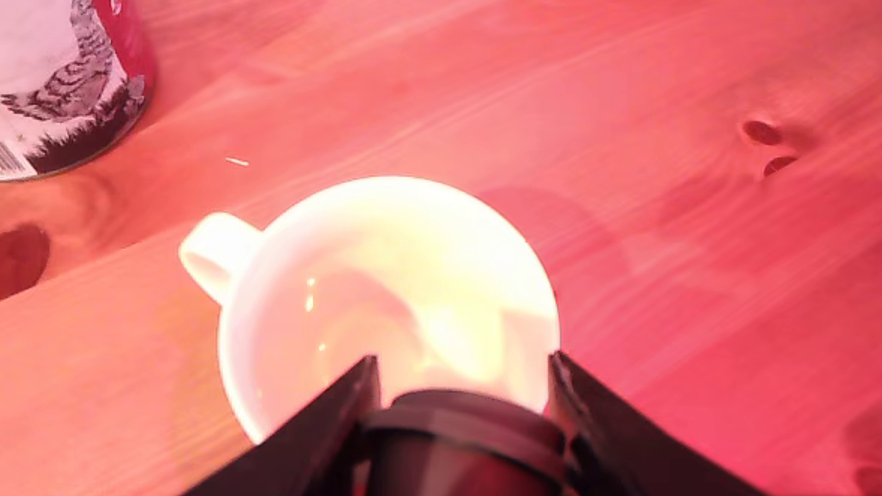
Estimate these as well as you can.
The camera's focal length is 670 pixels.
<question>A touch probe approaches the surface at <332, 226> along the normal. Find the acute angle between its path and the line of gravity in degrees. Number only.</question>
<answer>70</answer>
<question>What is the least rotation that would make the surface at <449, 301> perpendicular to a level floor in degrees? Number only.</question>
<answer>25</answer>
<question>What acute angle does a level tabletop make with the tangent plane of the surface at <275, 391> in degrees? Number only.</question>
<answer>72</answer>
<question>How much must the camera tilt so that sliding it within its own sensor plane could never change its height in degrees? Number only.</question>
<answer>27</answer>
